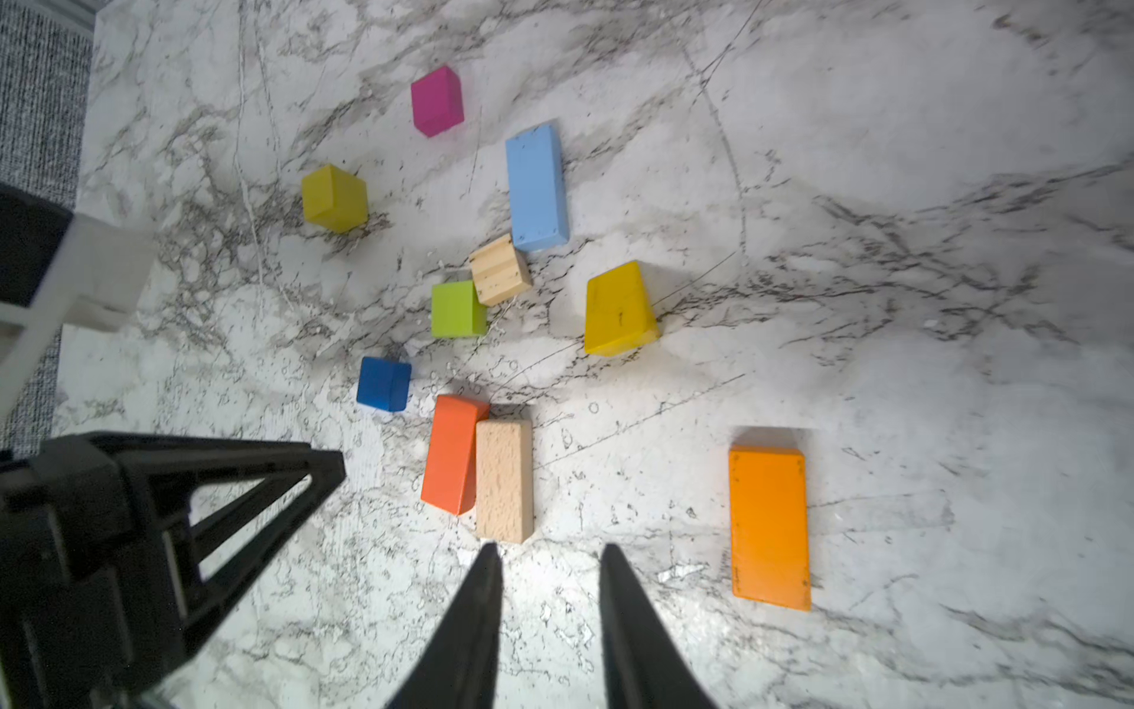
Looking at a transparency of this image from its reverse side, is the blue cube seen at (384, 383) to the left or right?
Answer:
right
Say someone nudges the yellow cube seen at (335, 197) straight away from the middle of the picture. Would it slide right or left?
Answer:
left
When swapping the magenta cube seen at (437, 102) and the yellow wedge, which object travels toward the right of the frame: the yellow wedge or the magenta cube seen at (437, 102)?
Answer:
the magenta cube
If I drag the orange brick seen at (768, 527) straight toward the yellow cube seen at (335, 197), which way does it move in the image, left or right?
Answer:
left
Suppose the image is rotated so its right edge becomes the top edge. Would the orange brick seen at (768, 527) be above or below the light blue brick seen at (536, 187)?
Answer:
above
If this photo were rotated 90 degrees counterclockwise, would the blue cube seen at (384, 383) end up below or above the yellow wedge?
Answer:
below
